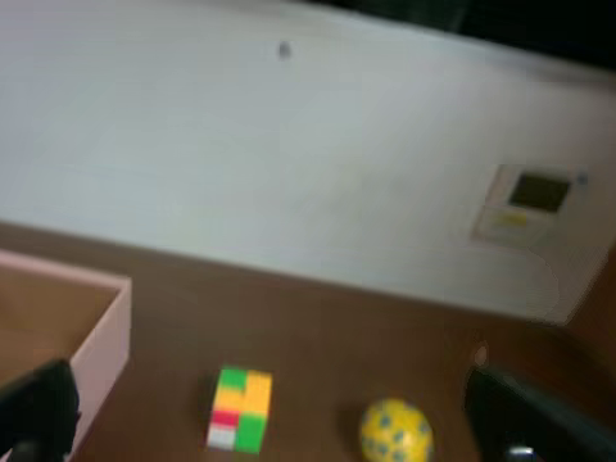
- Is pixel (503,281) nearer the camera than pixel (136,150) is? Yes or no?
= No.
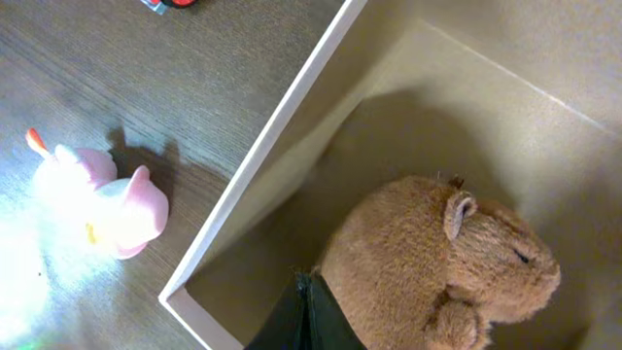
- Is pixel (599,294) nearer the camera than pixel (119,166) is? Yes or no?
= Yes.
